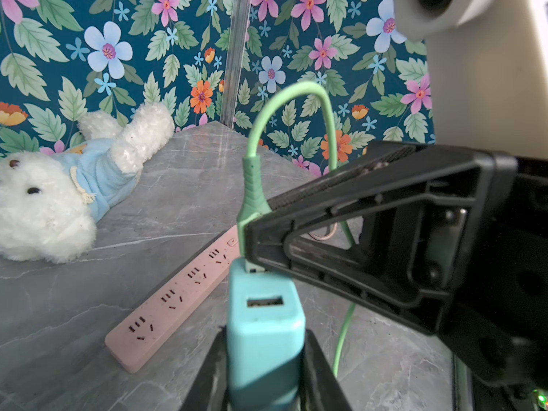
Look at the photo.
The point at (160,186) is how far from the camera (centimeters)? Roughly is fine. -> Looks like 48 cm.
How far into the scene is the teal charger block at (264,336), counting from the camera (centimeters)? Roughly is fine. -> Roughly 7 cm.
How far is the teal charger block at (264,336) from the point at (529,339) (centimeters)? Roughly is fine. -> Best guess: 8 cm.
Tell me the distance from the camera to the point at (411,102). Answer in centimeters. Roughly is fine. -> Roughly 55 cm from the viewpoint.
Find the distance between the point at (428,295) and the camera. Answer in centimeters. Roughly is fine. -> Depth: 10 cm.
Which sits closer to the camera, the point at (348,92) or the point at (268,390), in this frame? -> That's the point at (268,390).
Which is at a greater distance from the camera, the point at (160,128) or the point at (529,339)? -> The point at (160,128) sits farther back.
